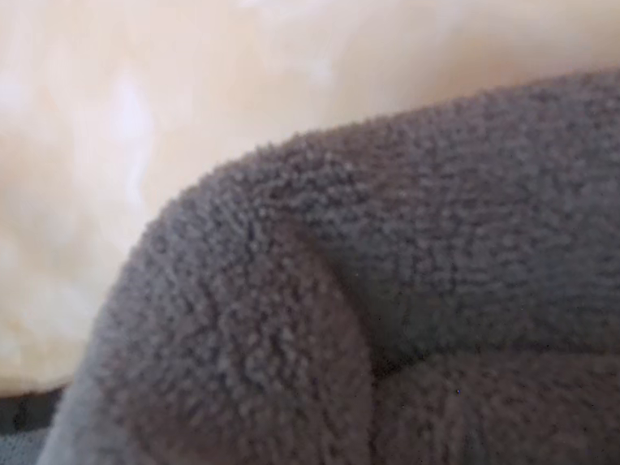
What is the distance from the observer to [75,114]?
0.124 m

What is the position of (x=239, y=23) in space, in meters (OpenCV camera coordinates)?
(-0.015, -0.039, 0.110)

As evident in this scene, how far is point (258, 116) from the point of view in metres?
0.110

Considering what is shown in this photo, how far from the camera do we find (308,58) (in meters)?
0.106

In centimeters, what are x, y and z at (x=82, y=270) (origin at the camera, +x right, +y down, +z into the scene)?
(-5.6, 0.9, 12.8)

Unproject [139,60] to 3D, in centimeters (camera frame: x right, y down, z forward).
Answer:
(-3.8, -3.5, 11.8)

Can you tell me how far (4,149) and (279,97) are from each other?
0.249 feet

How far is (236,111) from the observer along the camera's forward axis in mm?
112

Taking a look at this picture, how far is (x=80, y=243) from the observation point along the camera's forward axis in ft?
0.418

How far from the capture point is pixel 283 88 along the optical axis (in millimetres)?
108

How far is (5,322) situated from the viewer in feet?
0.453

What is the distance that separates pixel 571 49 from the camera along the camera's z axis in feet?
0.305

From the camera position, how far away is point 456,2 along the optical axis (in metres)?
0.097
